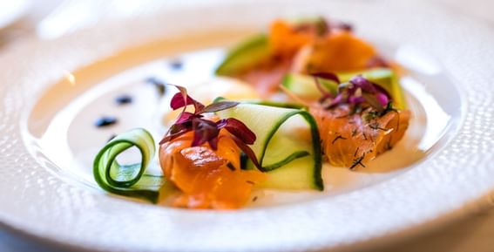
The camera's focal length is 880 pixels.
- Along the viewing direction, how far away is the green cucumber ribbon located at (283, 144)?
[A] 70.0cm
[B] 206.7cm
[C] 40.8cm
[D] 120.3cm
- [C]
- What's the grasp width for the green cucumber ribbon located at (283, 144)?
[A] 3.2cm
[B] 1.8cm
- [A]
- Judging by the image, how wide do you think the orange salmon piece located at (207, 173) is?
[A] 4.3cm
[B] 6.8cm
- [A]
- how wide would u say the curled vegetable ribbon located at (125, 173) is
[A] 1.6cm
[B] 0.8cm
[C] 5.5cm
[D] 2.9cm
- [D]
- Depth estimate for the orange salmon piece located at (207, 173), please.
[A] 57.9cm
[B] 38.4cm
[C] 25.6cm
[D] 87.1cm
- [B]
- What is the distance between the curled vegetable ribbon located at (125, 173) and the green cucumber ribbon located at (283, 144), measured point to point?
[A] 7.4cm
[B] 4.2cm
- [A]
